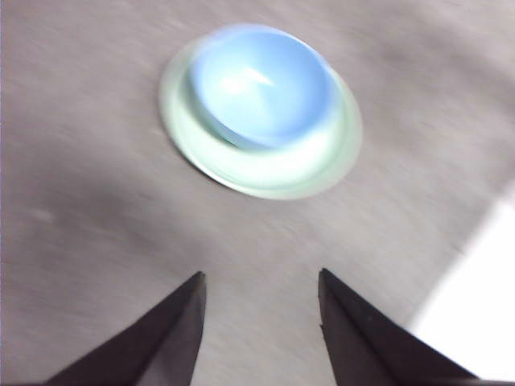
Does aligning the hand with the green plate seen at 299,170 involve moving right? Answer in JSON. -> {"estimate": true}
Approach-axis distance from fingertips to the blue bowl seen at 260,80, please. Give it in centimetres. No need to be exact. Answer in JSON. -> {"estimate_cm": 32}
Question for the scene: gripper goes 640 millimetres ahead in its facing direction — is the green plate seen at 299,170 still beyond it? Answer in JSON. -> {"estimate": false}
